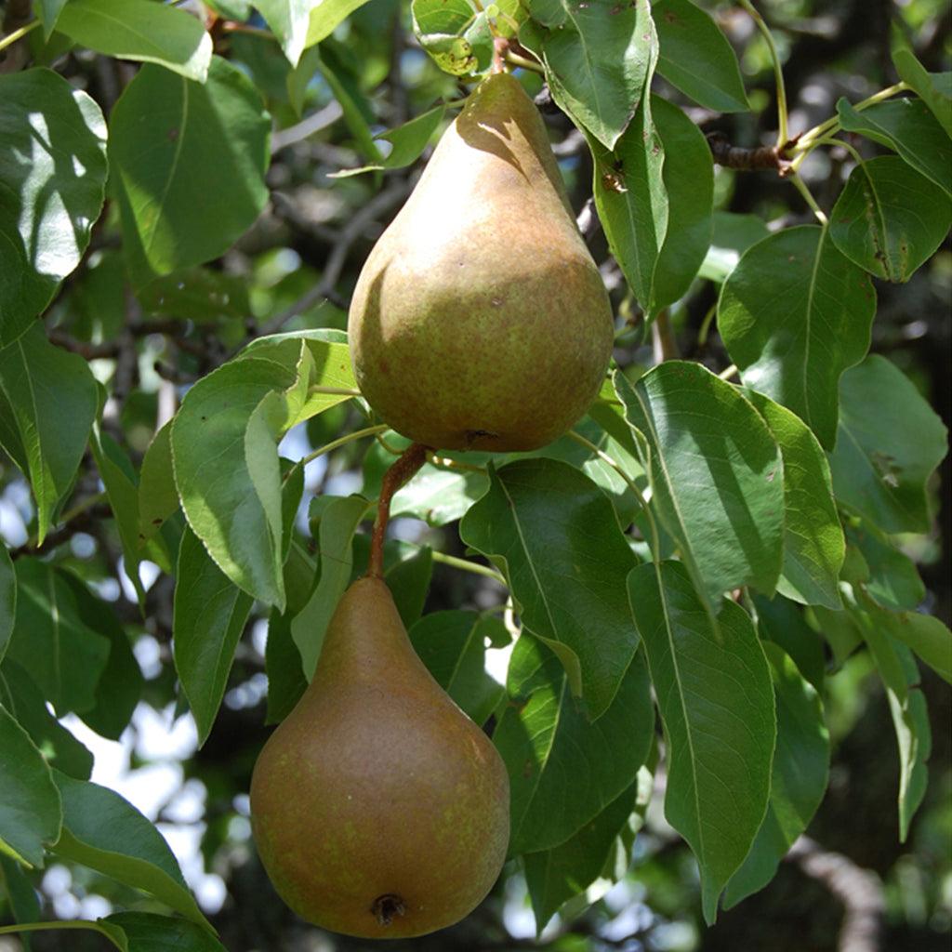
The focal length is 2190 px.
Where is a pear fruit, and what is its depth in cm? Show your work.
Position in the image: (482, 290)
Edges: (470, 447), (502, 73)
Apparent size = sqrt((502 - 470)**2 + (447 - 73)**2) = 375 px
True size ~ 9.2 cm
Depth = focal length * true size / apparent size = 2190 * 9.2 / 375 = 53.7 cm
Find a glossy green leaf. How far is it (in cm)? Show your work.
Position in the image: (708, 719)
Edges: (680, 564), (711, 921)
Apparent size = sqrt((711 - 680)**2 + (921 - 564)**2) = 358 px
True size ~ 9.1 cm
Depth = focal length * true size / apparent size = 2190 * 9.1 / 358 = 55.7 cm
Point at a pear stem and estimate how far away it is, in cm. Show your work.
Position in the image: (385, 499)
Edges: (366, 573), (413, 442)
Apparent size = sqrt((413 - 366)**2 + (573 - 442)**2) = 139 px
True size ~ 3.7 cm
Depth = focal length * true size / apparent size = 2190 * 3.7 / 139 = 58.3 cm
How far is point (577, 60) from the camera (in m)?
0.559
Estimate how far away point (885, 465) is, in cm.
76.1
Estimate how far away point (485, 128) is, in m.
0.574
